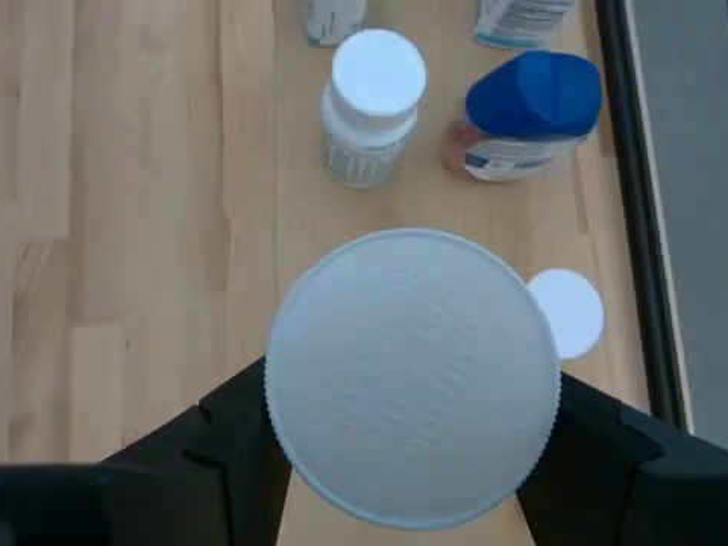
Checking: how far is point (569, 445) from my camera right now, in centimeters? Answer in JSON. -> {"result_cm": 7.3}
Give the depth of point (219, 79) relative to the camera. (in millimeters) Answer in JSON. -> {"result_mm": 468}
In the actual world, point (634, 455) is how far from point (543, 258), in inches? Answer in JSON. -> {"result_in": 10.7}
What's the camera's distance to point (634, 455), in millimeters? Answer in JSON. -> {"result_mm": 60}
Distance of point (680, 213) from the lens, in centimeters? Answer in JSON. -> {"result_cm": 141.0}
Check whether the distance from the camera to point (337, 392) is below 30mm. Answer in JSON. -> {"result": false}
